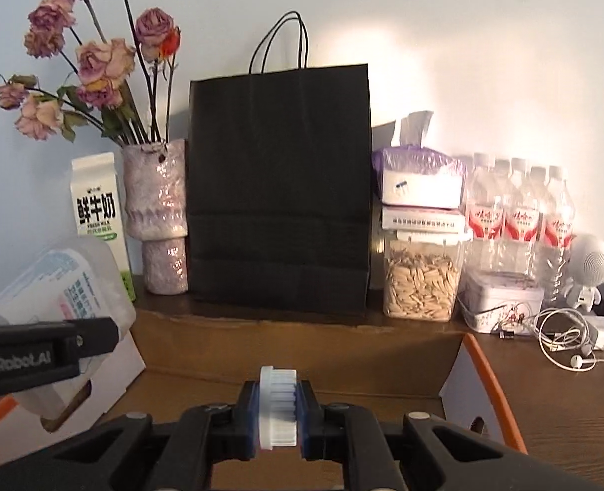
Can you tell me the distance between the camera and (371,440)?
0.073 m

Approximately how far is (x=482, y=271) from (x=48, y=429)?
0.528 meters

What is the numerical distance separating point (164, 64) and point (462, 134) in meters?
0.417

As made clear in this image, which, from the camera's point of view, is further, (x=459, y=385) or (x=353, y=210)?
(x=353, y=210)

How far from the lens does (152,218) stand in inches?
20.13

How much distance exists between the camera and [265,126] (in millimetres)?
467

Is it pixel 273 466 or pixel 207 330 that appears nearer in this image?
pixel 273 466

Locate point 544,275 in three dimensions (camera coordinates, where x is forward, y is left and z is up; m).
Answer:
(0.479, -0.372, -0.031)

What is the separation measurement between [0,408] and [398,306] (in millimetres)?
445

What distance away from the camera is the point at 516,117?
478 mm

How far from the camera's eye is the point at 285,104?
1.491ft

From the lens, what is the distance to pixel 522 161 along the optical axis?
469 mm

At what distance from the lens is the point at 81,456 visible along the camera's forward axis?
2.39 inches

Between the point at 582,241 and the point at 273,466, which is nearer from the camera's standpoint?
the point at 273,466

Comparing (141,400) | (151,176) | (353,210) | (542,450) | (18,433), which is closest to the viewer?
(18,433)

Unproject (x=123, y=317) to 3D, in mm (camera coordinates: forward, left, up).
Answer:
(170, 91, -34)

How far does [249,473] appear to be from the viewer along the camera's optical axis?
22.2 centimetres

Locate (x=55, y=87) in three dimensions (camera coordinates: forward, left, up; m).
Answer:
(0.631, 0.526, 0.375)

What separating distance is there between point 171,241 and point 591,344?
613mm

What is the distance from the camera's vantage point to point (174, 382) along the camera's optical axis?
12.80 inches

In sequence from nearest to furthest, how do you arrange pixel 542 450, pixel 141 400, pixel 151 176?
pixel 542 450
pixel 141 400
pixel 151 176

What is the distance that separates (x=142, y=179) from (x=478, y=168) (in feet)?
1.588

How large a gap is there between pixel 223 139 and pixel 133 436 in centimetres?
45.9
